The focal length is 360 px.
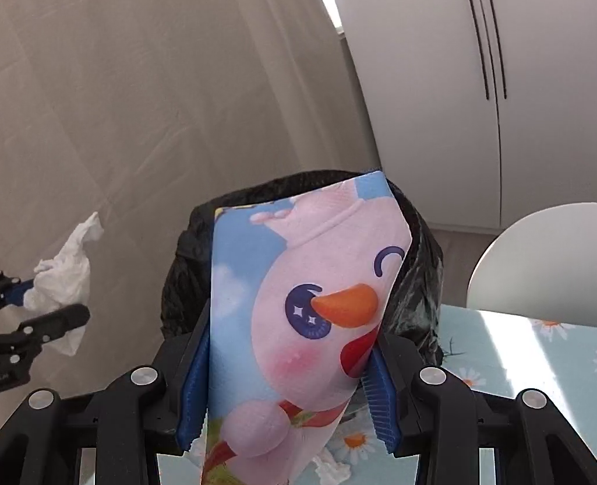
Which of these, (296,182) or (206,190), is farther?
(206,190)

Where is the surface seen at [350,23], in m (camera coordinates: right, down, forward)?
(0.189, -0.755, 1.067)

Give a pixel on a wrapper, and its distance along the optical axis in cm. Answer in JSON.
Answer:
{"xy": [307, 298], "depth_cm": 9.4}

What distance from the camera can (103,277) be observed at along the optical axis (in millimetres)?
576

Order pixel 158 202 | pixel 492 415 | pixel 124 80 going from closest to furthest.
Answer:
pixel 492 415 < pixel 124 80 < pixel 158 202

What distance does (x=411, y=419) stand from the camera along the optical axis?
71 millimetres

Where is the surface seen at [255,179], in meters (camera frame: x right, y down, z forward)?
(-0.104, -0.153, 0.865)

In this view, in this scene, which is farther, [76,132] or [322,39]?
[322,39]

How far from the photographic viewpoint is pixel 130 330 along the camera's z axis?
632 mm

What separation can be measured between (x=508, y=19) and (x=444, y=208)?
0.831 meters

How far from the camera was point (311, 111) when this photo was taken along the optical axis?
0.994 metres

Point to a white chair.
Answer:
[593,263]

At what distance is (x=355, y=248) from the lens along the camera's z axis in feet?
0.319

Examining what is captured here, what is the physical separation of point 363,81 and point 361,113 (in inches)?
5.36

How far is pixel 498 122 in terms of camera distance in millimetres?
1040

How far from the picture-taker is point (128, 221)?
0.606m

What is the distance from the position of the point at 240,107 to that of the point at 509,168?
0.978m

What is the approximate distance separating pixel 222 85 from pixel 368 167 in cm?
80.7

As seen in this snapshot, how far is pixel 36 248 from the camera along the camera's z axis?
467 mm
